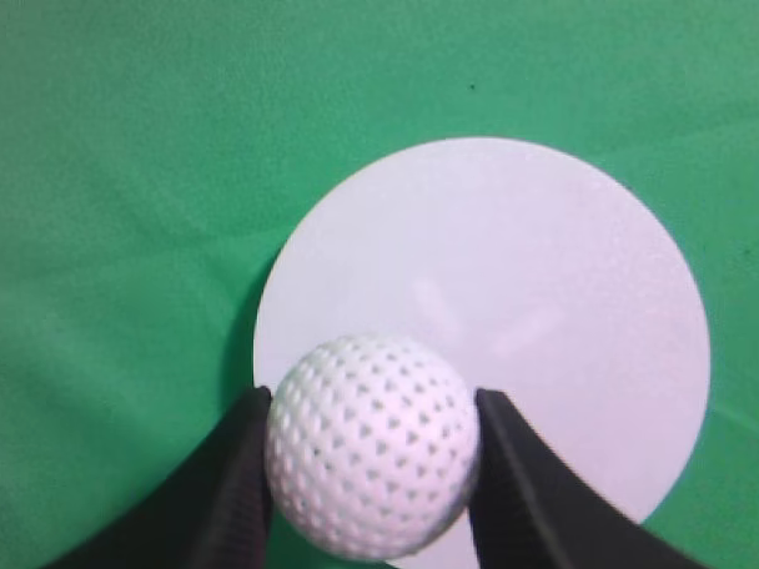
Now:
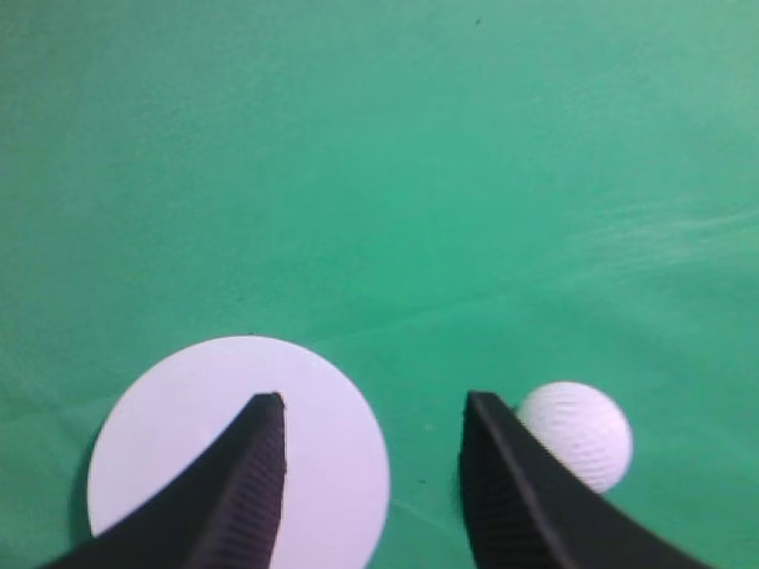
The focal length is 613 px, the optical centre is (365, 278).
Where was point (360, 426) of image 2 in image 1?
[669, 286]
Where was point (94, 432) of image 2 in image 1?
[252, 276]
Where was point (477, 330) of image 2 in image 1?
out of view
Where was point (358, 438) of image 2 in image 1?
[665, 305]
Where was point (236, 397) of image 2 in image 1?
[468, 231]
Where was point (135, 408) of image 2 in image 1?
[317, 239]
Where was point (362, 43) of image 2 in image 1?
out of view
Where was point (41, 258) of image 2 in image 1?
[182, 27]
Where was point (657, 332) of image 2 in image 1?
out of view
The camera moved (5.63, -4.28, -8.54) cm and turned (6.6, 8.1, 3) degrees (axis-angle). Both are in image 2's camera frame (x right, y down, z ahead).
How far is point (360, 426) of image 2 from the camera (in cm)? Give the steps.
In image 1: (669, 286)
Lens distortion: small
With the camera's turn undone = (669, 286) rotated by (-6.6, -8.1, -3) degrees = (571, 342)
Disparity in x = 571 − 360 = 211 px
Pixels from centre = 571 − 365 = 206 px
Depth = (focal length × move right − pixels from centre × move ahead) / disparity = (613 × 5.63 − 206 × (-8.54)) / 211 = (3451.19 − (-1759.24)) / 211 = 5210.43 / 211 = 24.7 cm
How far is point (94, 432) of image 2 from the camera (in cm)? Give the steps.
In image 1: (252, 276)
Lens distortion: small
With the camera's turn undone = (252, 276) rotated by (-6.6, -8.1, -3) degrees = (160, 357)
Disparity in y = 357 − 432 = -75 px
Pixels from centre = 357 − 278 = 79 px
Depth = (focal length × move down − pixels from centre × move ahead) / disparity = (613 × (-4.28) − 79 × (-8.54)) / (-75) = (-2623.64 − (-674.66)) / (-75) = -1948.98 / (-75) = 26.0 cm
